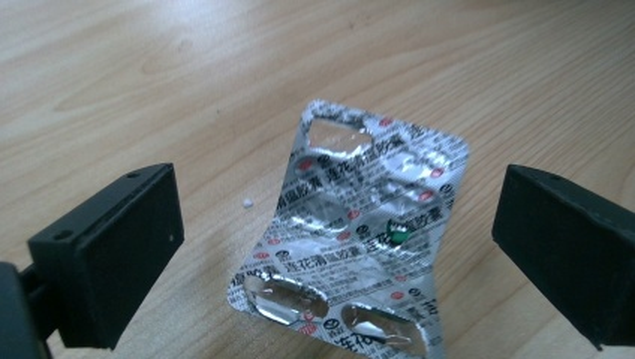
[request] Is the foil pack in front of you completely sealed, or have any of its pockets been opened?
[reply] Some of its pockets have been opened, with the foil torn away.
[request] What distance separates pixel (56, 148) from the used foil blister pack located at (360, 231)? Answer in mm.
[reply] approx 128 mm
[request] distance from camera to pixel (153, 234)? Answer in mm.
[reply] It's roughly 79 mm from the lens.
[request] does pixel (580, 213) sit further than 100 mm away from the lens
Answer yes or no.
[reply] no
[request] Depth estimate for the used foil blister pack located at (360, 231), please. Answer in mm.
[reply] The camera is 113 mm from the used foil blister pack located at (360, 231).
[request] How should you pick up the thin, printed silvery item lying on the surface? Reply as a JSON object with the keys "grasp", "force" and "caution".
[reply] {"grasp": "close the jaws on its opposite side edges", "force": "light", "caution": "it is thin and may bend or crumple, so avoid squeezing hard"}
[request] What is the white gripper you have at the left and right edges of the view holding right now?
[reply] Your gripper's jaws are black, not white, and they aren't holding anything.
